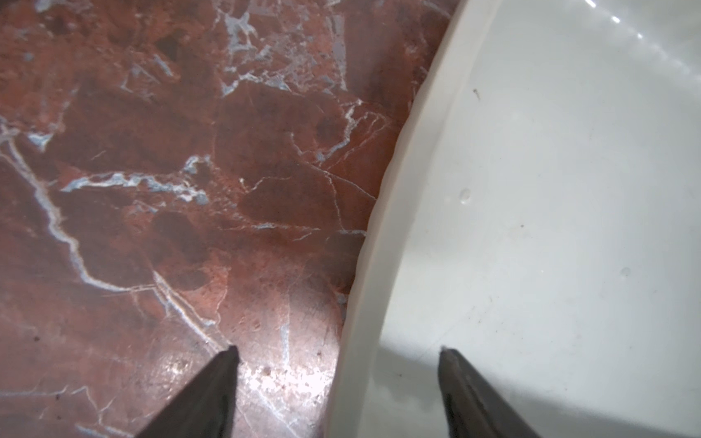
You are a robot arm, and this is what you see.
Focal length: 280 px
From the camera, how far is point (589, 97)? Answer: 153 mm
Is the storage box near (392, 219) nearer the camera than point (361, 107), or is it the reverse? Answer: the storage box near (392, 219)
Depth estimate for the red marble desk near (135, 176), please. Answer: 111 mm
Camera-to-point (644, 185) range? Answer: 171 mm
Which sits closer to the camera, point (379, 413) or point (198, 403), in this frame? Answer: point (198, 403)
How far into the scene is point (389, 148), counting from the camera? Answer: 135 mm
